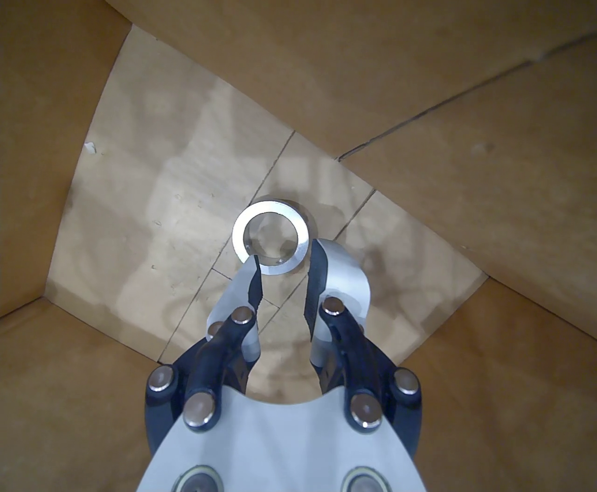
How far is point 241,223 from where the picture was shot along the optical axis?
14.5 centimetres

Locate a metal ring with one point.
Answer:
(270, 208)

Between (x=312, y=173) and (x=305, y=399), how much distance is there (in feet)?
0.671

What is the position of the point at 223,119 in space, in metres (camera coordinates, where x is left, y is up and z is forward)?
(0.048, 0.078, 0.143)

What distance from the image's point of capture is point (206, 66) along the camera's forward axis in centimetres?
12.8

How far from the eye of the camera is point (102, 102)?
0.139m

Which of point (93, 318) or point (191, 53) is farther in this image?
point (93, 318)

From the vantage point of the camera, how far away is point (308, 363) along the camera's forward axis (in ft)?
0.655

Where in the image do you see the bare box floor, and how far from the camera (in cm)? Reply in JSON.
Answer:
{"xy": [163, 210], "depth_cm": 16.0}

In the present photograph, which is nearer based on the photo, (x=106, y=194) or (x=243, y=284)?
(x=243, y=284)

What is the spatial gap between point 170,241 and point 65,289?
0.362ft

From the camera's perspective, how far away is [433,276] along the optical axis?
17.5cm

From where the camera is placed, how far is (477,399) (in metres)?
0.118

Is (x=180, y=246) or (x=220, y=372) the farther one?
(x=180, y=246)

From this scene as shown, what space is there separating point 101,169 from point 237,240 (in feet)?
0.361

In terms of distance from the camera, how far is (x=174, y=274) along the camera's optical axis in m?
0.175

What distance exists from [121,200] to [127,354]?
13.6cm

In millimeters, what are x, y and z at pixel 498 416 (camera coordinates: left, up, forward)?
(-101, -88, 105)

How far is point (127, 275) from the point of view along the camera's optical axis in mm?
176
